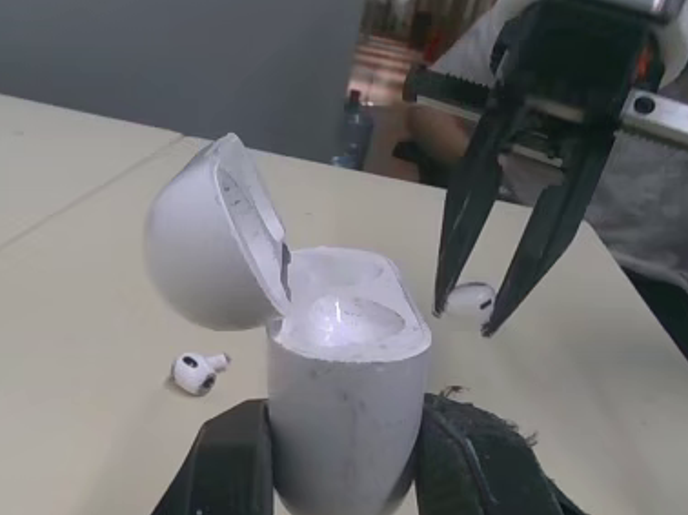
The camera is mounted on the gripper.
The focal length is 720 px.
When adding a border on one side to centre the white earbud located at (195, 370), which side gets the border, right or left?
(A) left
(B) right
A

If rows were numbered upward starting from the bottom edge, which of the white earbud located at (195, 370) or the lid would be in a lower-numbered row?
(A) the white earbud
(B) the lid
A

If you faced the camera, which of your ears, left or right, would be farther from the lid?
(A) right
(B) left
B

If a flash went off at the camera, which object would its light reach first, the white earbud located at (195, 370) or the lid?
(A) the lid
(B) the white earbud
A

To make 'the white earbud located at (195, 370) is ___ the camera than the lid' true, which would you put in the blank, farther from or closer to?
(A) farther from
(B) closer to
A

